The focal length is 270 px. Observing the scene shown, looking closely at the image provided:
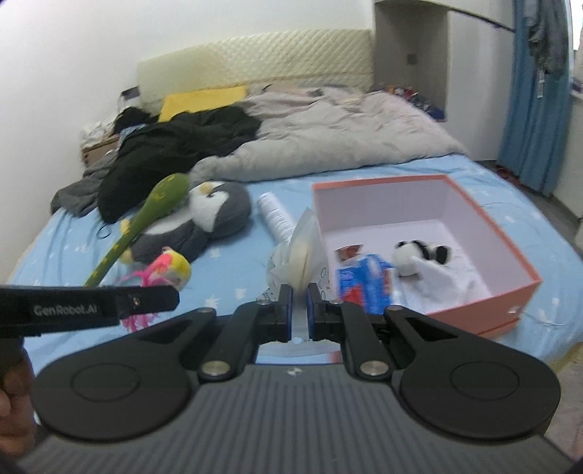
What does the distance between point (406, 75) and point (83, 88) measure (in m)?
2.55

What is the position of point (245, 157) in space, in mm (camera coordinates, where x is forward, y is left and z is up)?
(764, 149, 198)

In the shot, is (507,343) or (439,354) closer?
(439,354)

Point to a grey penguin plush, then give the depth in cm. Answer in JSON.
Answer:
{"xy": [204, 222], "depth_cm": 54.7}

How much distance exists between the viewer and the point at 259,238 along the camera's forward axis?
0.59 meters

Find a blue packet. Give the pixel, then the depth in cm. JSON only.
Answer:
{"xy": [368, 283], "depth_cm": 37.3}

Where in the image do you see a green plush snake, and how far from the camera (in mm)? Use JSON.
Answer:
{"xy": [146, 219], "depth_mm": 502}

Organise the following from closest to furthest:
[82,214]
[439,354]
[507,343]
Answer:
[439,354] → [507,343] → [82,214]

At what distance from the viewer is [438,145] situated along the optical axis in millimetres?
894

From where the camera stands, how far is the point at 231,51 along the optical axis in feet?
5.36

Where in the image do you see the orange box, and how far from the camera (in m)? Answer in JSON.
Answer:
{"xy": [510, 310], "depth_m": 0.280}

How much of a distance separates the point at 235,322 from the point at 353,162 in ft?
2.51

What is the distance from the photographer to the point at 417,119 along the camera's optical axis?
1066mm

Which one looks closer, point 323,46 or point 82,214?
point 82,214

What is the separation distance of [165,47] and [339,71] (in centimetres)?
136.4

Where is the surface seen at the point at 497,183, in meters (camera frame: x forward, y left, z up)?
(0.706, -0.663, 0.138)

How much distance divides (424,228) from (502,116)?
2044 millimetres

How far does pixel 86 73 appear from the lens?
4.364 ft

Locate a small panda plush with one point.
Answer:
[419,253]

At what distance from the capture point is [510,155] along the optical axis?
1.76 metres

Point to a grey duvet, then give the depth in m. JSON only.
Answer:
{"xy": [328, 135], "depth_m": 0.809}

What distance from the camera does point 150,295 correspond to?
0.14m

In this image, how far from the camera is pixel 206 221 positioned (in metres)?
0.55
